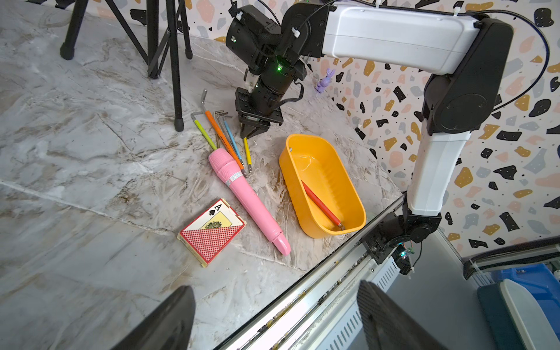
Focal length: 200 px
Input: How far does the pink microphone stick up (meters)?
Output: 0.043
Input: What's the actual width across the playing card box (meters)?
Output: 0.062
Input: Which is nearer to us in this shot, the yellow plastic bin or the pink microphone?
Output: pink microphone
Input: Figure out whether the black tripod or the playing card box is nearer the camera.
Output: playing card box
